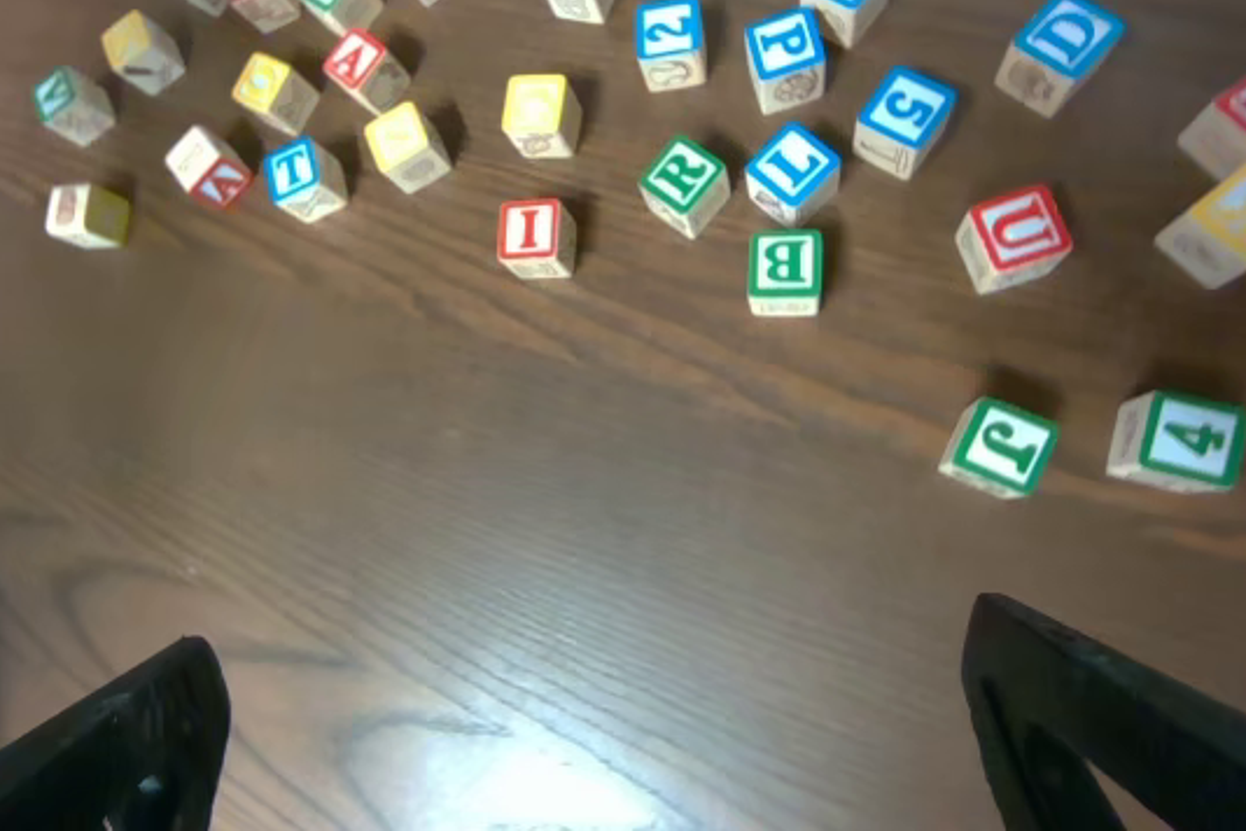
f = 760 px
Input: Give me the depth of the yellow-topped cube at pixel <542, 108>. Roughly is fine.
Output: Its depth is about 37 cm.
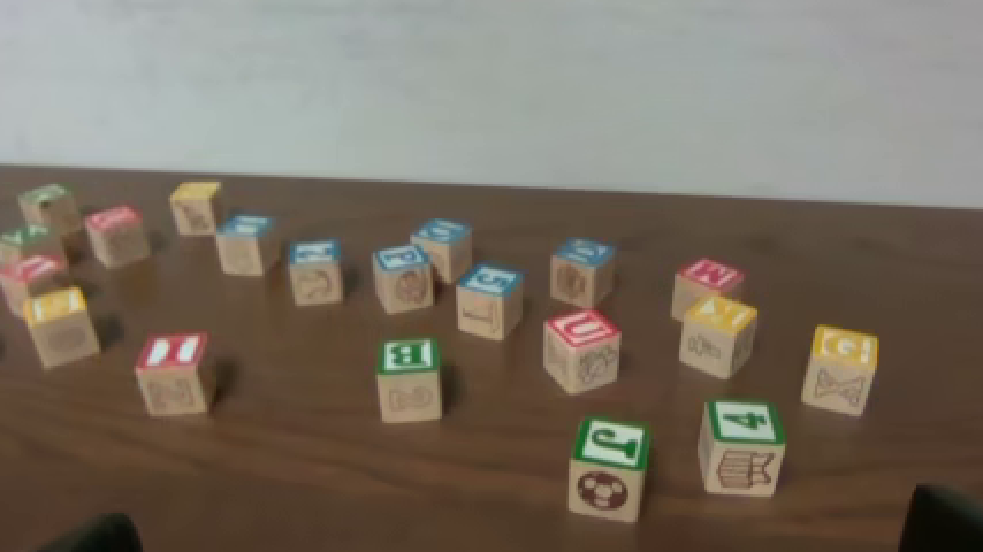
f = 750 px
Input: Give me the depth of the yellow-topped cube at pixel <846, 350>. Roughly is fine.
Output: Its depth is about 37 cm.
